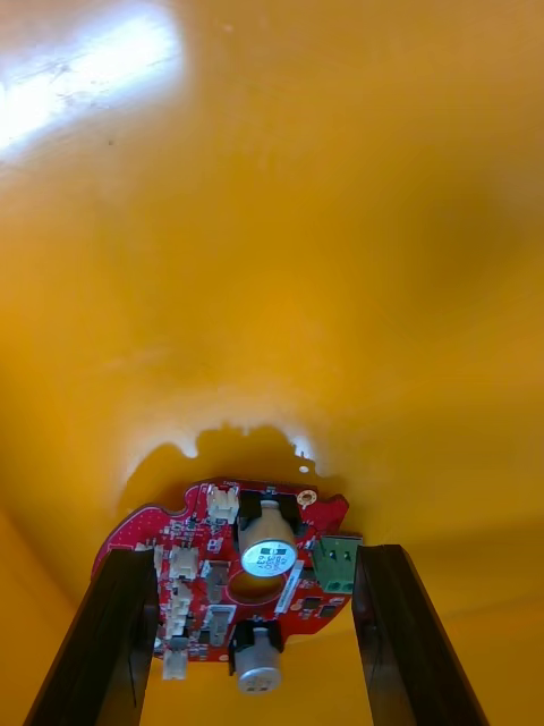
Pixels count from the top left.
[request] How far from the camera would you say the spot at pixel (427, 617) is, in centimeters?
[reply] 8
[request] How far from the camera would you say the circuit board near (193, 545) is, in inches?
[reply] 5
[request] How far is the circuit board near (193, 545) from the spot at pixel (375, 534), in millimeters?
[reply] 61
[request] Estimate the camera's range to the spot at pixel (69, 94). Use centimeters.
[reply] 10
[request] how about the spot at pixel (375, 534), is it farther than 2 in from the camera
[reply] Yes.
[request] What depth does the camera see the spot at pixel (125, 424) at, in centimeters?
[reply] 13
